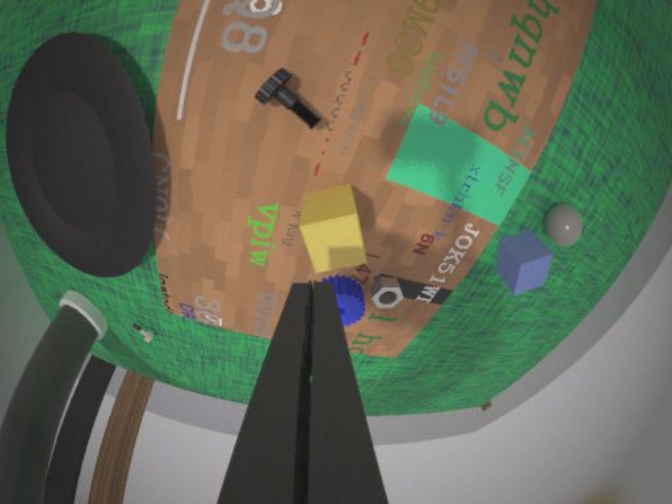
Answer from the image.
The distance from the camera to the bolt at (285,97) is 126 mm.
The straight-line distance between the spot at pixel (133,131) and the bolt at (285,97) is 111 mm.
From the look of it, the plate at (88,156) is 138 mm from the camera.
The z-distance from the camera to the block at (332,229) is 143 mm.
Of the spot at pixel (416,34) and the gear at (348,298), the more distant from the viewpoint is the gear at (348,298).
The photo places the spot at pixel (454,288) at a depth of 243 mm.
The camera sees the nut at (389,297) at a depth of 237 mm.
